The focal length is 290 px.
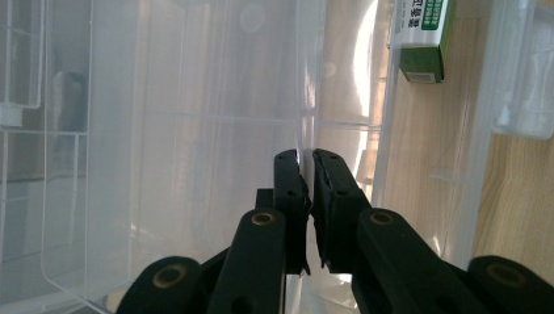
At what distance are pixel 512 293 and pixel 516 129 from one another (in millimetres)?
148

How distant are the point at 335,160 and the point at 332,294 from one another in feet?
0.710

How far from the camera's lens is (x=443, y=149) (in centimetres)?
23.3

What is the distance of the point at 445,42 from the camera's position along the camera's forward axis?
172 mm

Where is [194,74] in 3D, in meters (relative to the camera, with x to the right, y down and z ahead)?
(-0.068, -0.069, 0.237)

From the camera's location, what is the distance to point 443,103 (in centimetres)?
23.2

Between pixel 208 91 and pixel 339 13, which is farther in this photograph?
pixel 339 13

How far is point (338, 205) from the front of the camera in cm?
7.9

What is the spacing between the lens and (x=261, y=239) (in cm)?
6.5

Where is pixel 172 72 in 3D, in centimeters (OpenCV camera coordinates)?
(-9.0, -7.3, 24.6)

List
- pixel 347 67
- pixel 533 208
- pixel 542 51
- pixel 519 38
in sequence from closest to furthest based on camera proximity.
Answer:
pixel 519 38
pixel 542 51
pixel 533 208
pixel 347 67

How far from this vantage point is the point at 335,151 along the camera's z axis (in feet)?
0.910

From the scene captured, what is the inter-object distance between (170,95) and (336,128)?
156 mm

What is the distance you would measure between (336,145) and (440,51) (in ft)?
0.425

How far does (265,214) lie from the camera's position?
0.246ft

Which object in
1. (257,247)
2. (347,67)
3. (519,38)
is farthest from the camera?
(347,67)

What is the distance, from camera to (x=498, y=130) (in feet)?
0.459

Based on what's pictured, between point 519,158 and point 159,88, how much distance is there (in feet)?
0.961

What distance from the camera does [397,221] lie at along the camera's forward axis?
7.1cm

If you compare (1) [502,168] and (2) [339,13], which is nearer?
(1) [502,168]

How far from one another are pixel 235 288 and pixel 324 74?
0.256m

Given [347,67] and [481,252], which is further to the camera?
[347,67]

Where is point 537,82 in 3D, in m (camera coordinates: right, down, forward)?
(0.150, -0.043, 0.162)
